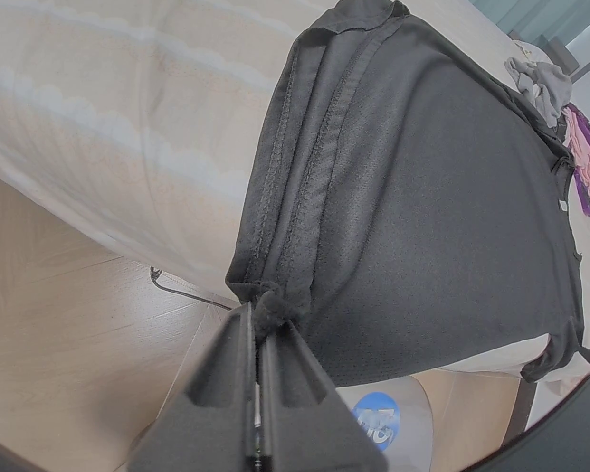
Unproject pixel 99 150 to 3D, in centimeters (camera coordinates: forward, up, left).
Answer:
(10.7, 4.5, 11.1)

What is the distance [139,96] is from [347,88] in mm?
141

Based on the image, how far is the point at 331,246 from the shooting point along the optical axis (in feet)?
0.450

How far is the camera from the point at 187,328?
0.479 meters

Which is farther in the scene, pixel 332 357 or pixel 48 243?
pixel 48 243

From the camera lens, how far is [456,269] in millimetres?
181

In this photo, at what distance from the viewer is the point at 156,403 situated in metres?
0.420

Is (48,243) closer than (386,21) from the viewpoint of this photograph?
No

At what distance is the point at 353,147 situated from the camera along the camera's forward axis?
14.9cm

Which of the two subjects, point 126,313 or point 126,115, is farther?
point 126,313

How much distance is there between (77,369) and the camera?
0.362m

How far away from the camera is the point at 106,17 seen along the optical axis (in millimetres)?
104

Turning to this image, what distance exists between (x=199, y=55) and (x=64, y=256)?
1.721ft

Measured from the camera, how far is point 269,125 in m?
0.133

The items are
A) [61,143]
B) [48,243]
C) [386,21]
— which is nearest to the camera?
[61,143]

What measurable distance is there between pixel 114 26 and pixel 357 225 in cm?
22.1

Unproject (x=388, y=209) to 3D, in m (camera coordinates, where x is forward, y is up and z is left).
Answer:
(0.161, 0.016, -0.062)

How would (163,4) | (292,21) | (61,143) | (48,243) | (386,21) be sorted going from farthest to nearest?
(48,243)
(386,21)
(292,21)
(163,4)
(61,143)

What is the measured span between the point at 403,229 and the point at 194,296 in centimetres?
45.4

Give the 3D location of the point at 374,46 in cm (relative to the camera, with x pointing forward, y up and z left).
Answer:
(18.1, 16.8, -7.9)

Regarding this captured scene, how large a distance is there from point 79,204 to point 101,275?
35.9 cm

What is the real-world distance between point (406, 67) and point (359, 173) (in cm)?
14.4

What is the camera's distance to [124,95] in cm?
10.6
